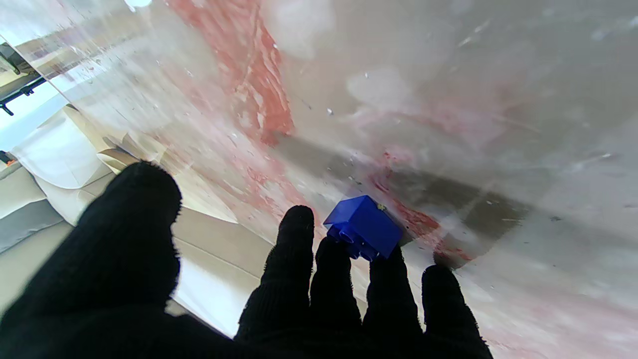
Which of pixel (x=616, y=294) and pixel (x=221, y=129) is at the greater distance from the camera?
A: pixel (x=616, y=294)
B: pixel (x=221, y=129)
B
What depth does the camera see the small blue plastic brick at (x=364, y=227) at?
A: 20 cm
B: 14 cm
B
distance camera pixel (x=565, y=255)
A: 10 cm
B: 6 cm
A
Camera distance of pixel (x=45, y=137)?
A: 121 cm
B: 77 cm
B
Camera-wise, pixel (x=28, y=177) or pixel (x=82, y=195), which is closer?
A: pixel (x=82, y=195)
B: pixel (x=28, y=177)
A
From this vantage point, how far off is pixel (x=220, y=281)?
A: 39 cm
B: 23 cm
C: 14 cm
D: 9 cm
A
